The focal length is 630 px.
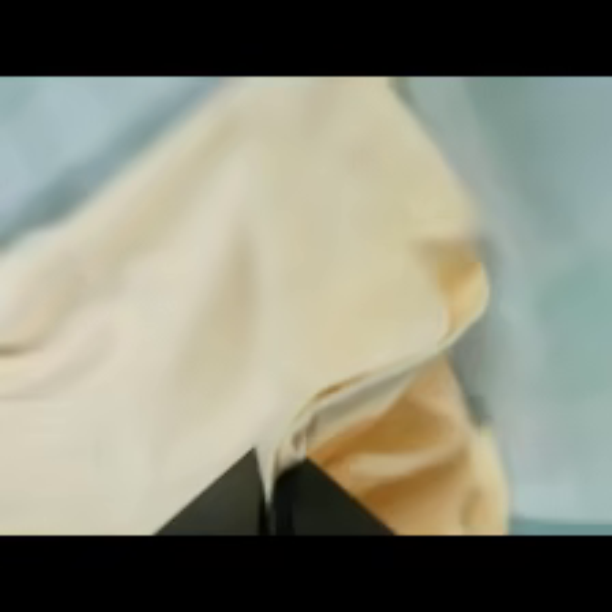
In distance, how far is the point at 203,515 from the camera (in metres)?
0.139

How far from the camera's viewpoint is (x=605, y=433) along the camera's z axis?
0.202 m

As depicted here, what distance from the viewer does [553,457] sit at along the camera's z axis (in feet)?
0.705

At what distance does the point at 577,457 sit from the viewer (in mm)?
210

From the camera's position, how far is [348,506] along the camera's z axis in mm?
145

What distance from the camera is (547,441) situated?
0.702 ft

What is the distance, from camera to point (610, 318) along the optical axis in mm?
190
